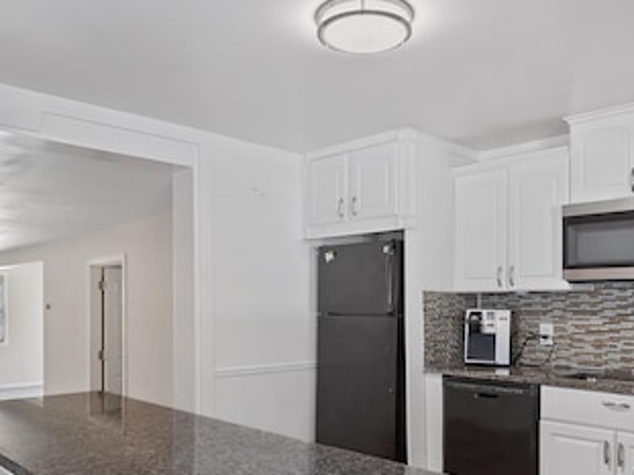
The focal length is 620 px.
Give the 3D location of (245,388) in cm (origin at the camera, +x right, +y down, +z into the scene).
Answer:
(-44, 95, 378)

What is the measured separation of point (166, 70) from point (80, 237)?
564 cm

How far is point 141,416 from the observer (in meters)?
1.93

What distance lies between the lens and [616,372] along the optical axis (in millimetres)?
3365

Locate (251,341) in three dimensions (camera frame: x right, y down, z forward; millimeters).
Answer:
(-411, 664, 3860)

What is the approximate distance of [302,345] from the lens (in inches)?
163

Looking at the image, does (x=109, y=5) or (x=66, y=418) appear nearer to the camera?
(x=66, y=418)

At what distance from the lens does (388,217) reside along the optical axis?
12.2 feet

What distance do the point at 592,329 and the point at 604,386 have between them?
2.47ft

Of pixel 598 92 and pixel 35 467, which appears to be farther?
pixel 598 92

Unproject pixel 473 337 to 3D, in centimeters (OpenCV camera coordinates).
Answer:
(95, 62, 374)

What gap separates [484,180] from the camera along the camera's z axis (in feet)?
12.6

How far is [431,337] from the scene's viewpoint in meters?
3.72

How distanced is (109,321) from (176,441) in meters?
6.24

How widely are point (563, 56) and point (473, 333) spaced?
1.70 metres

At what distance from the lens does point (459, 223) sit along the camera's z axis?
155 inches

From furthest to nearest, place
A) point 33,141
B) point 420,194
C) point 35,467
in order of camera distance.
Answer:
point 420,194
point 33,141
point 35,467

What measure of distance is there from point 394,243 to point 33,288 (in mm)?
10096

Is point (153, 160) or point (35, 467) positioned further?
point (153, 160)

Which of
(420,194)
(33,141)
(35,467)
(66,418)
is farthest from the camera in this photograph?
(420,194)

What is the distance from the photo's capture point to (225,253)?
379 centimetres

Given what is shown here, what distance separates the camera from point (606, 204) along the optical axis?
325cm

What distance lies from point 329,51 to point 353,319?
69.8 inches
